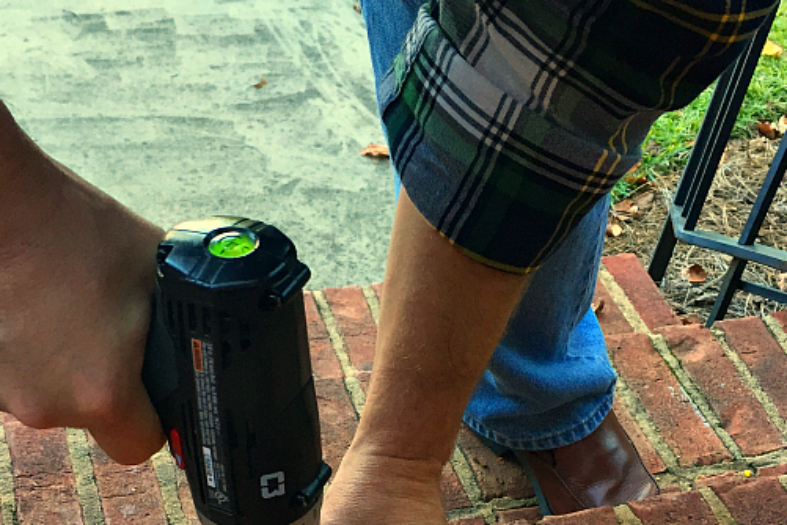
camera range to the leather shoe located at (x=586, y=472):
110.3 cm
